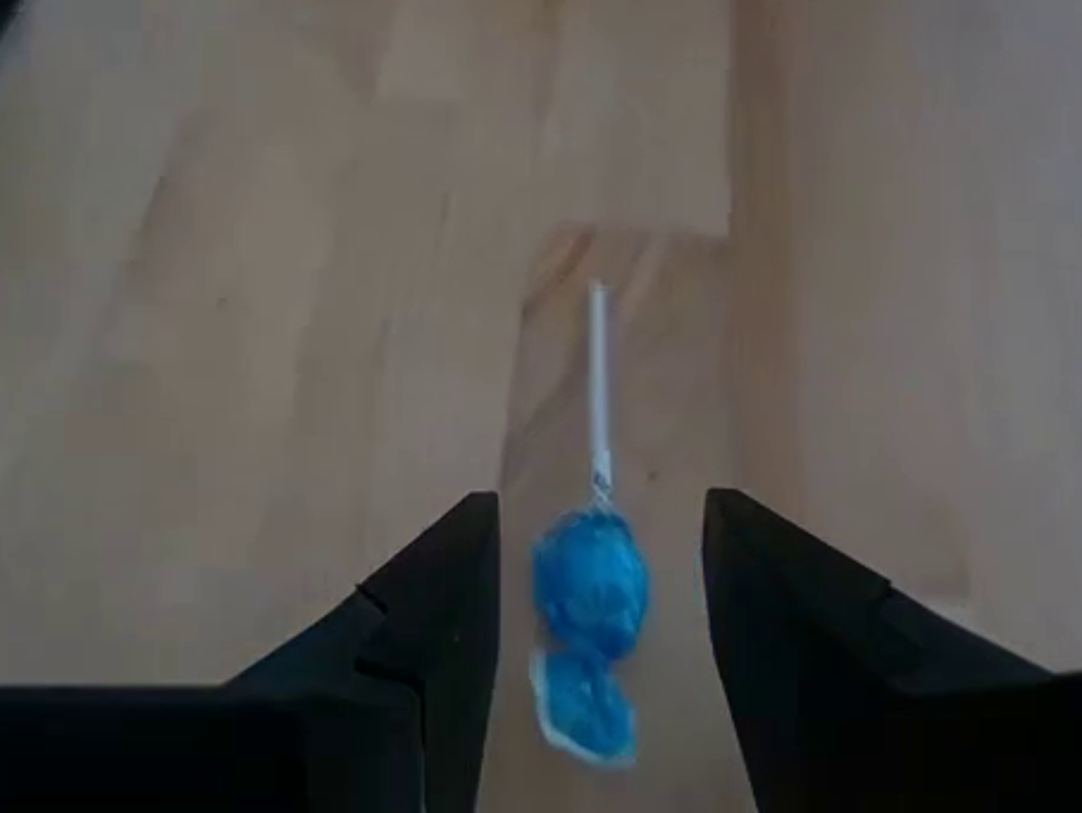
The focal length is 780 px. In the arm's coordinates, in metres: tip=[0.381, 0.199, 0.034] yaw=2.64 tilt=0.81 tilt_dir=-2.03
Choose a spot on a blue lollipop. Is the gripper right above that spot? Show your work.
Blue lollipop: pixel (589, 566)
Where the gripper would land: (578, 563)
Gap right in the picture ≈ 0.001 m
Gap up in the picture ≈ 0.000 m
Picture right, in the arm's axes = (cos(yaw), sin(yaw)) = (cos(2.64), sin(2.64)) = (-0.877, 0.481)
Picture up, in the arm's axes = (-sin(yaw), cos(yaw)) = (-0.481, -0.877)
Move = gap right × picture right + gap up × picture up = 0.001 × (-0.877, 0.481) + 0.000 × (-0.481, -0.877) = (-0.001, 0.000) m
Goal = tip + move = (0.381, 0.199) + (-0.001, 0.000) = (0.380, 0.199) m
Length of the move = √((-0.001)² + 0.000²) = 0.001 m
Lined up (within 0.02 m)? 0.001 < 0.02, so yes
